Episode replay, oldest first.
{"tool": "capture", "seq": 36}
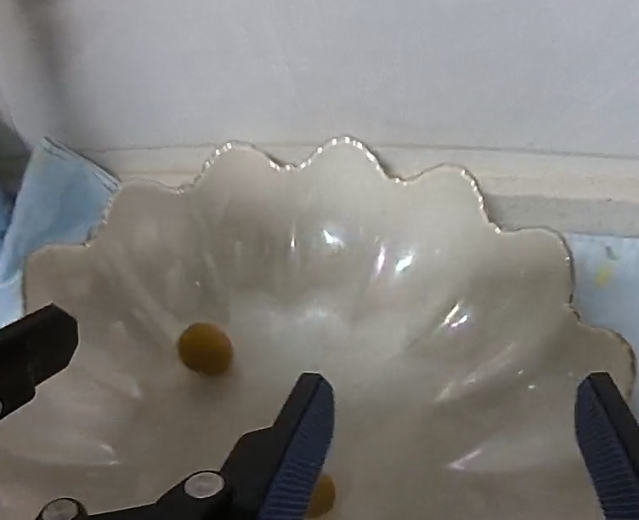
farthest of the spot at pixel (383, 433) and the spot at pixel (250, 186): The spot at pixel (250, 186)
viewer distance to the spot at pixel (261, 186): 28.1 centimeters
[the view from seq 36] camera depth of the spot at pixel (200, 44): 25.5 centimeters
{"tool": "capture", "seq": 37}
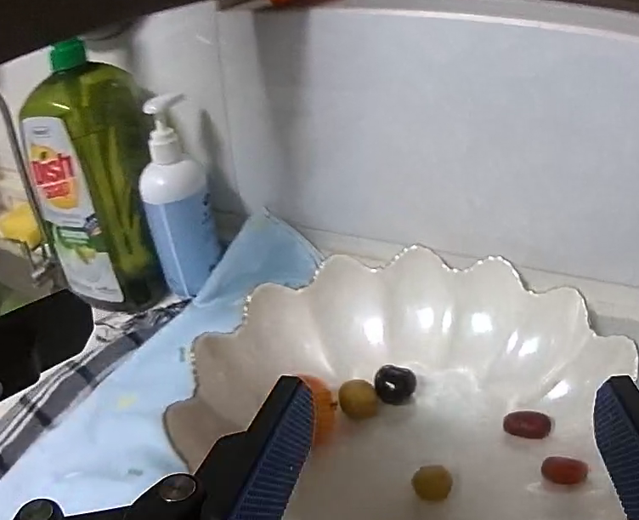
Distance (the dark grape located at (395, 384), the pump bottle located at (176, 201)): 22.7 centimeters
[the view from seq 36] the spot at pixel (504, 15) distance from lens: 21.4 centimeters
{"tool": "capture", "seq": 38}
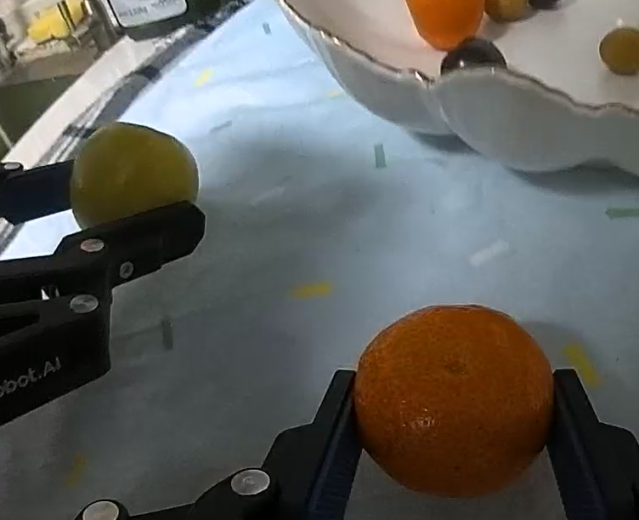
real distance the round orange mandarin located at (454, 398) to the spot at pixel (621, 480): 3.6 centimeters
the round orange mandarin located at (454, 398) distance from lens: 9.5 centimeters
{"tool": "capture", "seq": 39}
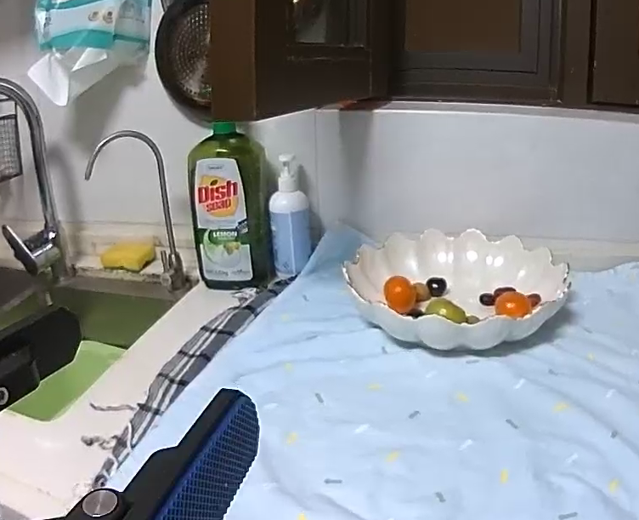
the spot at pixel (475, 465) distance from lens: 40.5 centimeters
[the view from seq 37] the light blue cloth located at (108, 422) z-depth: 36.4 centimeters
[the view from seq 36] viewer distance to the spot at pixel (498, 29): 22.1 centimeters
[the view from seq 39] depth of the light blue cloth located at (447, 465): 41.0 centimeters
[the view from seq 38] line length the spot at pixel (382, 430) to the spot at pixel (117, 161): 11.8 centimeters
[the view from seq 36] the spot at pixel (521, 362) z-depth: 21.3 centimeters
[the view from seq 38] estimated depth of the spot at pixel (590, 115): 11.6 centimeters
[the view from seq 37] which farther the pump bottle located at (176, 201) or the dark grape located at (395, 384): The pump bottle
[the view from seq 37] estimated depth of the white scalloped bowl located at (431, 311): 38.5 centimeters
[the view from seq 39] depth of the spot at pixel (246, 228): 74.3 centimeters
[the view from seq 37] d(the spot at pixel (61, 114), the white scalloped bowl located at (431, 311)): 33.2 centimeters
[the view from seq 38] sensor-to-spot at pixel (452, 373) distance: 9.7 centimeters
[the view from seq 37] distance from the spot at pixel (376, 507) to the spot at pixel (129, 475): 17.0 centimeters
